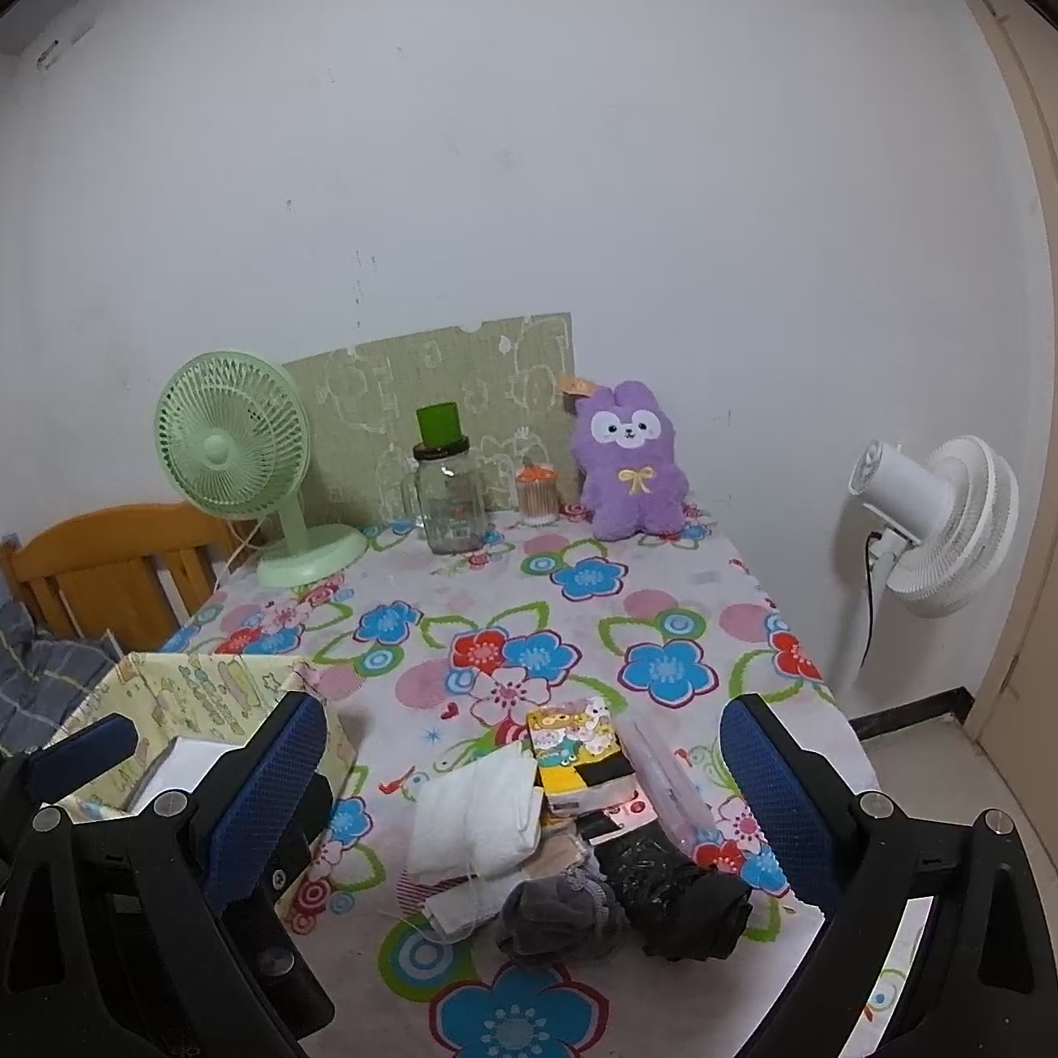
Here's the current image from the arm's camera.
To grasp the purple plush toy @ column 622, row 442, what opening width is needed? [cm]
12.0 centimeters
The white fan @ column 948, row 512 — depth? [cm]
51.7 centimeters
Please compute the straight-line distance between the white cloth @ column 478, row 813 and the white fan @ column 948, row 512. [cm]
71.7 centimeters
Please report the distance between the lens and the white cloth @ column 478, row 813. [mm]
237 millimeters
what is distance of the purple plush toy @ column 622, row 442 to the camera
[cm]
60.8 centimeters
